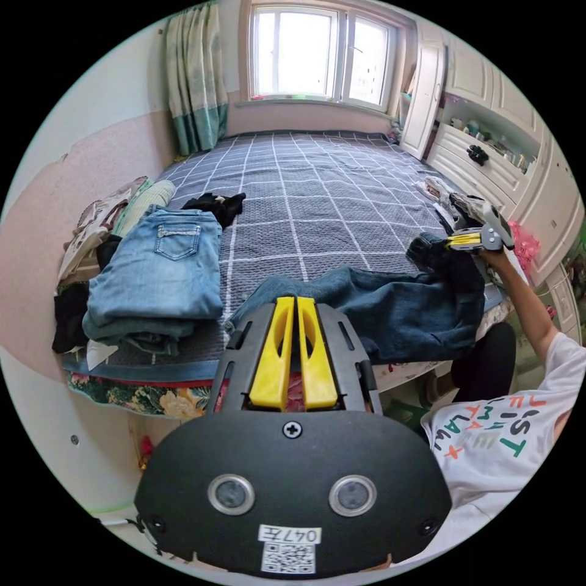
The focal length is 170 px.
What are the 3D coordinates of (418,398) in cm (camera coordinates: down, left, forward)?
(57.2, -69.8, 72.0)

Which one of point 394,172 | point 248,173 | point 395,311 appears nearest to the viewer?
point 395,311

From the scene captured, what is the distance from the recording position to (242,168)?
0.913 m

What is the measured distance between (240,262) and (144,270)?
27.8cm

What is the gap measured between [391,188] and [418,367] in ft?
3.521

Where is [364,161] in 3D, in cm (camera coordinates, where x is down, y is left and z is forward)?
(-115.4, -58.4, 111.7)

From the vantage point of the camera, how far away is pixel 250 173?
862 mm

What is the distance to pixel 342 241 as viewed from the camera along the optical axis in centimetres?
57.5

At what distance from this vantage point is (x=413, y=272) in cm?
52.4

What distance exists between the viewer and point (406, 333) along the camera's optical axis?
1.265ft

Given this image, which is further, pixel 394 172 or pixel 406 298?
pixel 394 172

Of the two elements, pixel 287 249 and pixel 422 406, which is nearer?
pixel 287 249

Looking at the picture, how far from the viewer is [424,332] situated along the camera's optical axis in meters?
0.395

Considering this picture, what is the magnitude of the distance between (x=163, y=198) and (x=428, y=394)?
1.716 metres

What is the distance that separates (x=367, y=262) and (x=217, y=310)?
46.7 cm

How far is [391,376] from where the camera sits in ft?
1.223

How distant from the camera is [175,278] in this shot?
36.7cm

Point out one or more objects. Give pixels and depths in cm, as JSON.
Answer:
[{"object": "bed", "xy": [341, 183], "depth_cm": 83.4}, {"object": "black garment", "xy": [217, 204], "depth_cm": 61.5}, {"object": "dark blue jeans", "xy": [391, 311], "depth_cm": 40.9}]
